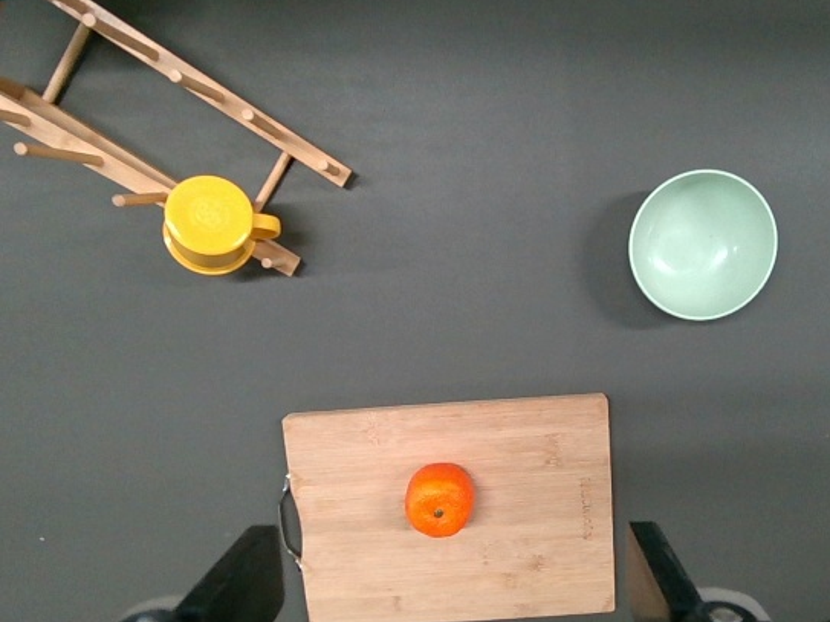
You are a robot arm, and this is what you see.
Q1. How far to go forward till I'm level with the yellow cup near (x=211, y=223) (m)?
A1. ~0.325 m

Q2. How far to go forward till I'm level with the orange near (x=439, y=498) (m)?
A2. ~0.380 m

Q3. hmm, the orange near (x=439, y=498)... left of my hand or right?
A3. left

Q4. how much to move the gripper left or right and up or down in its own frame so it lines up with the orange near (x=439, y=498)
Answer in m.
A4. 0.041 m to the left, 0.122 m down

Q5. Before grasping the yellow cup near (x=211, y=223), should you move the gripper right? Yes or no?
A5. no

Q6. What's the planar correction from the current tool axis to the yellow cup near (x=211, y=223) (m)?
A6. 0.219 m to the left, 0.127 m up

